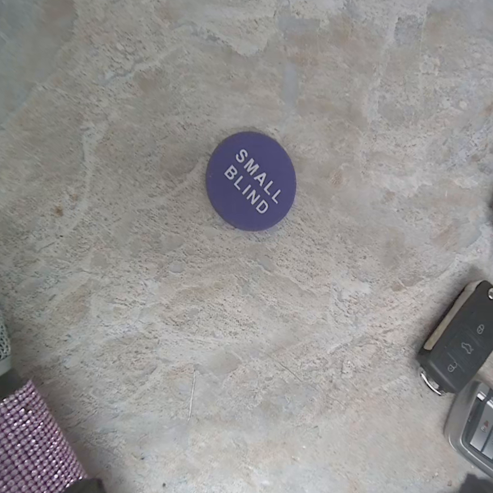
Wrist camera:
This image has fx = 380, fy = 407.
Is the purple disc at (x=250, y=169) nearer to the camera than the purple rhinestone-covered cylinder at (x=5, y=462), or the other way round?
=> The purple rhinestone-covered cylinder.
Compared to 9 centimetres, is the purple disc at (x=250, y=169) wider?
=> Nope.
